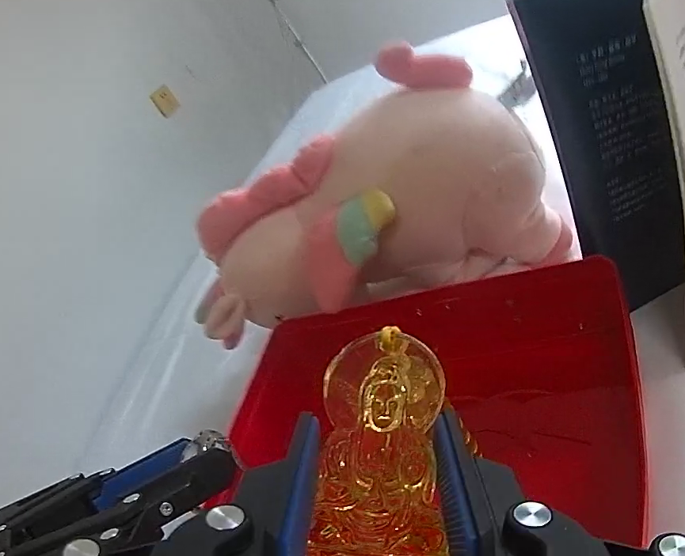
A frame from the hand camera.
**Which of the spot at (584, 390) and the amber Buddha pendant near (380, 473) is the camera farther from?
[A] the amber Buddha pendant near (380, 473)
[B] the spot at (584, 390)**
B

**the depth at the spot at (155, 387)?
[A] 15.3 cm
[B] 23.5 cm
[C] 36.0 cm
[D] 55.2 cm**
D

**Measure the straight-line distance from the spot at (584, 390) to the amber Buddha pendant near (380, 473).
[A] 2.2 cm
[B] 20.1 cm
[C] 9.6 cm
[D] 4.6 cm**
B

